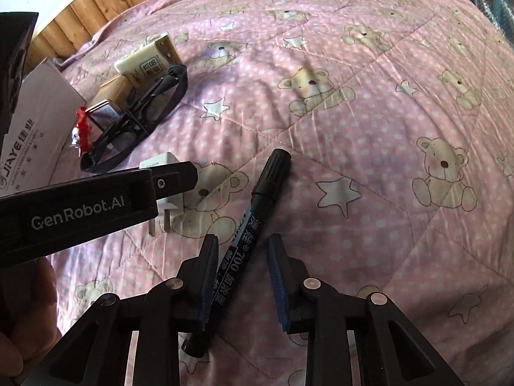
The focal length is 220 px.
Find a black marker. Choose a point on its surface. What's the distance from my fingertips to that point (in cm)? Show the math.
Where the fingertips would meet: at (243, 244), depth ≈ 12.9 cm
Black marker: at (275, 172), depth ≈ 13.6 cm
Ahead = object depth - fingertip depth = 13.6 - 12.9 = 0.7 cm
Right of the fingertips ≈ 2.0 cm
Down from the fingertips ≈ -4.3 cm
Distance = √(ahead² + right² + down²) = √(0.7² + 2.0² + (-4.3)²) = 4.8 cm
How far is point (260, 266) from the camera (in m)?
0.120
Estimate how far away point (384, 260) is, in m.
0.101
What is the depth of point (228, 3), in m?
0.351
